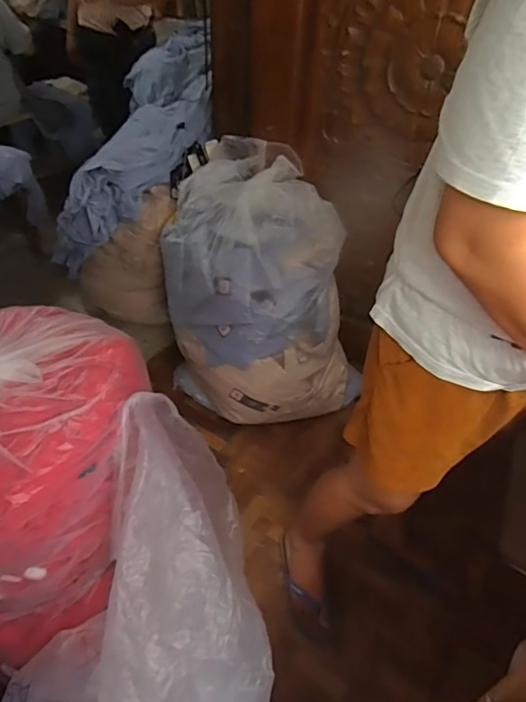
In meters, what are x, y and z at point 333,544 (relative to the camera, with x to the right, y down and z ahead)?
(0.188, 0.519, 1.342)

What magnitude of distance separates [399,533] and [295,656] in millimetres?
416

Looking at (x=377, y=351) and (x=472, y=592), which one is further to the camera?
(x=472, y=592)

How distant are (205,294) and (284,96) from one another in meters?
0.641

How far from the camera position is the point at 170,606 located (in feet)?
2.546

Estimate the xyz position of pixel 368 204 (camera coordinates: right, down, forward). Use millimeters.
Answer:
(322, -447, 1526)

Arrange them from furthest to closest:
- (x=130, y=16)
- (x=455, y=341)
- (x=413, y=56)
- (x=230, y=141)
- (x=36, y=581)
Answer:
1. (x=130, y=16)
2. (x=230, y=141)
3. (x=413, y=56)
4. (x=36, y=581)
5. (x=455, y=341)

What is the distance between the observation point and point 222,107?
1.713 m

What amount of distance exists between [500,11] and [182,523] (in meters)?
0.794

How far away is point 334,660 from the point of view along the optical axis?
3.909 feet

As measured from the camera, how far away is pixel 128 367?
0.893 meters

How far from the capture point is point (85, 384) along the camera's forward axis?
0.841m

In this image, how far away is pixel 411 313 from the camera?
0.717 metres

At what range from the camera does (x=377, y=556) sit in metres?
1.345

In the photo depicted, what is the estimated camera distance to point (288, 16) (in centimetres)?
133.7

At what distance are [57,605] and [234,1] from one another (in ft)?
5.194

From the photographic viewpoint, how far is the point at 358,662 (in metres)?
1.192

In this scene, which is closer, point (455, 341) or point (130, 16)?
point (455, 341)

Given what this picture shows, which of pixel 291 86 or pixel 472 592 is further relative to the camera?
pixel 291 86

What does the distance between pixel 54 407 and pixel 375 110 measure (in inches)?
45.02

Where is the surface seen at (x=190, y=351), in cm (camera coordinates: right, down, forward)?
(-23.7, 0.1, 163.0)

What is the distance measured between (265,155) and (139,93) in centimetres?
82.9

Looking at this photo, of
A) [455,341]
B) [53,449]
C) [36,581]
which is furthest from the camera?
[36,581]
